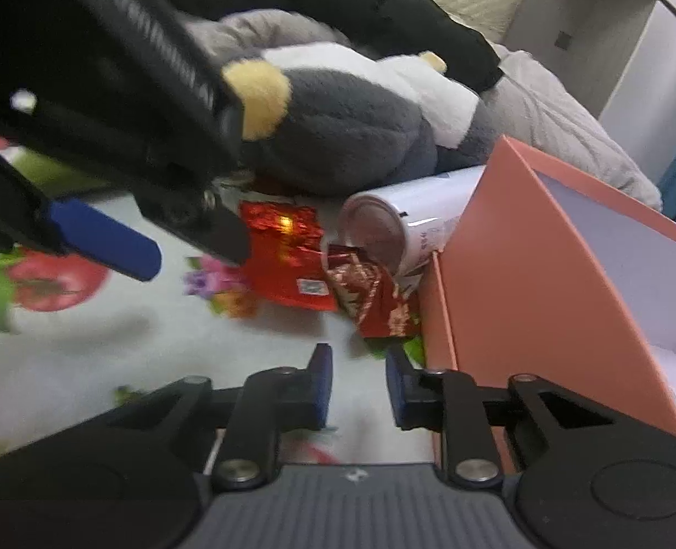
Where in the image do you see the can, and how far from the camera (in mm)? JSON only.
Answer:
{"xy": [407, 234], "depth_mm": 242}

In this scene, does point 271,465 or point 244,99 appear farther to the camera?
point 244,99

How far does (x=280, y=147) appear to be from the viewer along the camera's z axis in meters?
0.25

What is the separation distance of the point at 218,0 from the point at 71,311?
0.49 metres

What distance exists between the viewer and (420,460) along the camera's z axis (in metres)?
0.18

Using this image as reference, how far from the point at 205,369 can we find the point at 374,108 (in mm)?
192

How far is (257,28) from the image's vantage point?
418mm

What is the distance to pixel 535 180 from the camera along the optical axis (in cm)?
16.4

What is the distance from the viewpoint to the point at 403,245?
245mm

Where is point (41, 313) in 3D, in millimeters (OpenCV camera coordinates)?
(-156, 22, 172)

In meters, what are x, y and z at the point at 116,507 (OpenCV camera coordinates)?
(-0.035, 0.036, 0.049)

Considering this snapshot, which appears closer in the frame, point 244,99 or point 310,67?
point 244,99

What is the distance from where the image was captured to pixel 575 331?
0.12 m

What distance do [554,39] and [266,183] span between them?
2083mm

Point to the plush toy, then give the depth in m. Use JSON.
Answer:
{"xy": [347, 136], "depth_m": 0.246}

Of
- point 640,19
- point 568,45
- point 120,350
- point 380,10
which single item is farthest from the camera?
point 568,45

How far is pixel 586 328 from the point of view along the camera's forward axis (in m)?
0.11

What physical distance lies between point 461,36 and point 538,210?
388 mm

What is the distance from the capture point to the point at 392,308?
23.7 cm

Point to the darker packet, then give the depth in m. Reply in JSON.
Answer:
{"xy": [379, 295], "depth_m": 0.235}
